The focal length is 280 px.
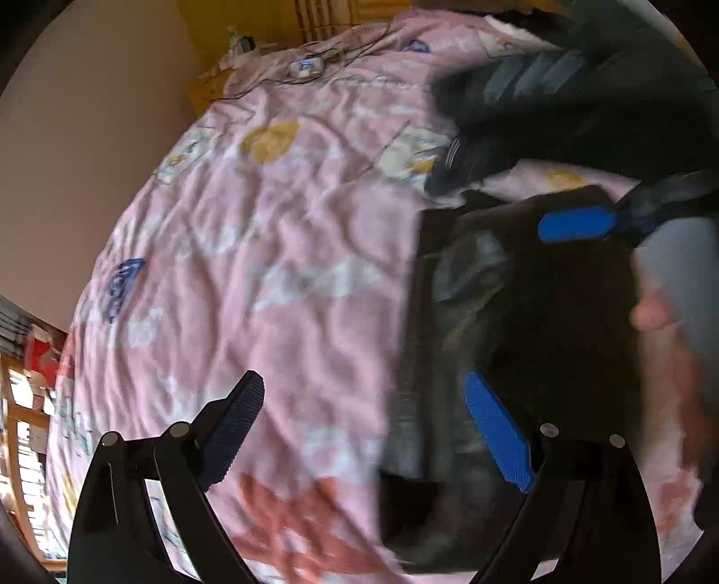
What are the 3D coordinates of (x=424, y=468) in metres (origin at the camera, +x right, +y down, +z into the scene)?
(0.051, 0.143, 0.187)

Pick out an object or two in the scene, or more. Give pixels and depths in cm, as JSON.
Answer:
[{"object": "pink bedsheet", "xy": [269, 270], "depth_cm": 30.3}]

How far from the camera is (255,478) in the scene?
0.683 feet

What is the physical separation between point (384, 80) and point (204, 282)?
606 millimetres

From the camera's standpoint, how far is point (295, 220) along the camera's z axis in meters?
0.333

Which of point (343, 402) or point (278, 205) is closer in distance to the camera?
point (343, 402)

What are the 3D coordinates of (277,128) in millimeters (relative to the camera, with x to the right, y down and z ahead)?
(-165, -323, 445)

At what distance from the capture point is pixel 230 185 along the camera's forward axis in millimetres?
382

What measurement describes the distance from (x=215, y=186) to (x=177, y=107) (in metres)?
1.208

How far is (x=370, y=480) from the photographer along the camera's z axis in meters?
0.204

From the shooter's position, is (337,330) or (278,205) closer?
(337,330)

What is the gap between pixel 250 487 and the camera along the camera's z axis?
20.4 cm

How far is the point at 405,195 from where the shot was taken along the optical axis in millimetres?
338

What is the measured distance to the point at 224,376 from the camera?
0.256m

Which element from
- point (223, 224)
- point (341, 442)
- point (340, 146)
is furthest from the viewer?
point (340, 146)

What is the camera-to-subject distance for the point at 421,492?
17.9 cm

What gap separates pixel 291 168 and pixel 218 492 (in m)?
0.448

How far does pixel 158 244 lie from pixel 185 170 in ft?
0.623
